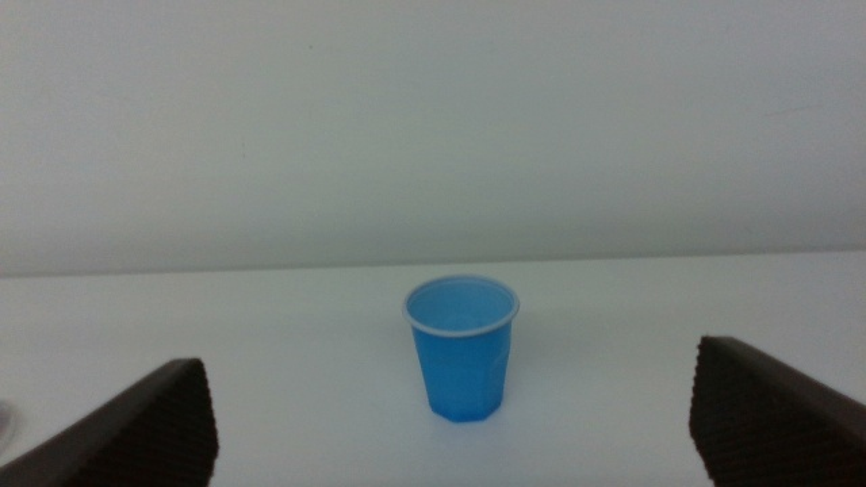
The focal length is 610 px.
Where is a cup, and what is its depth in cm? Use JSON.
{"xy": [460, 346], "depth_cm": 34.3}
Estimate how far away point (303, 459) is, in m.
0.361
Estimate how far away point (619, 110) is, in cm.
58.4
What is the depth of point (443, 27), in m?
0.559
